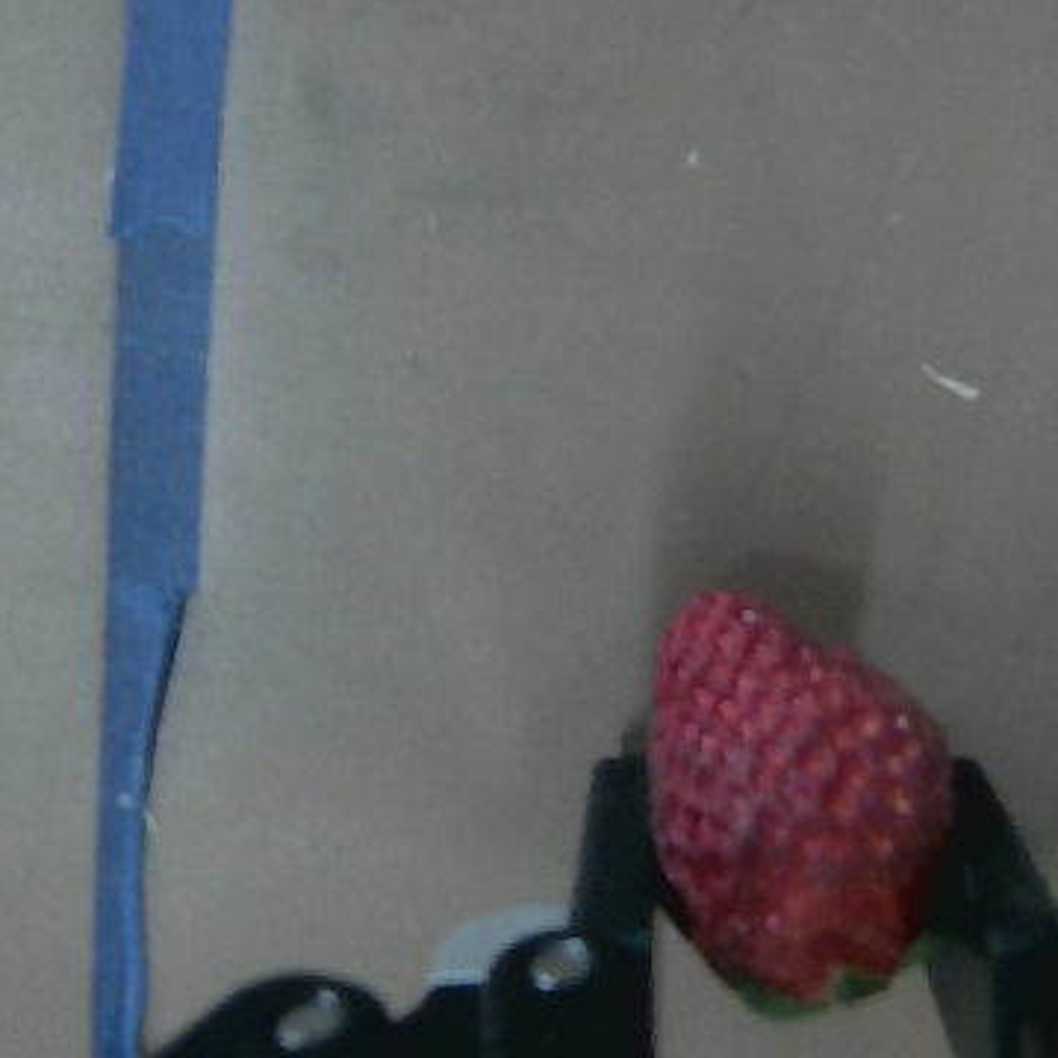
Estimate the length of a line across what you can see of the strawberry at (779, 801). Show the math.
Real size ≈ 2.9 cm
Opposite edges: (652, 801), (950, 801)
Size in pixels = 950 - 652 = 298 px
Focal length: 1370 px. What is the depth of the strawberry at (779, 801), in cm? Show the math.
Distance = focal length · real size / size in pixels = 1370 · 2.9 / 298 = 13.3 cm
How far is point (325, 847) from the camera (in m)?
0.163
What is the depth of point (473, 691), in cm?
15.8
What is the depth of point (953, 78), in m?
0.139
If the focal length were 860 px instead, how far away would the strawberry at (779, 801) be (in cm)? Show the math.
Distance = focal length · real size / size in pixels = 860 · 2.9 / 298 = 8.4 cm
